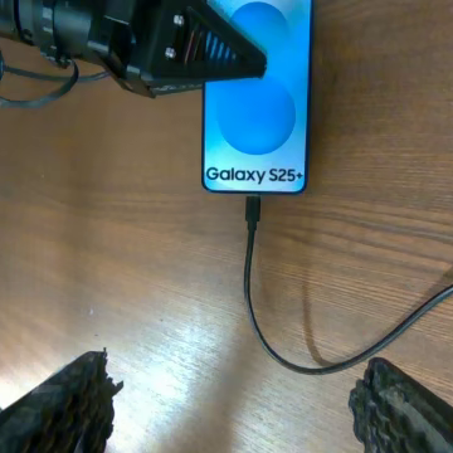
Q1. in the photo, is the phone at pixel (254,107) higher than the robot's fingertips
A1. Yes.

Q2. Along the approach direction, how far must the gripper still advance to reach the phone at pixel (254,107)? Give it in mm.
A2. The along-axis distance from the fingertips to the phone at pixel (254,107) works out to 221 mm.

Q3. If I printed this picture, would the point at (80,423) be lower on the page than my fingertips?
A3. Yes.

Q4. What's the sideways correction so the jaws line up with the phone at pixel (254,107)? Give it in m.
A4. I need to move sideways to line up with the phone at pixel (254,107), and the move is 0.010 m right.

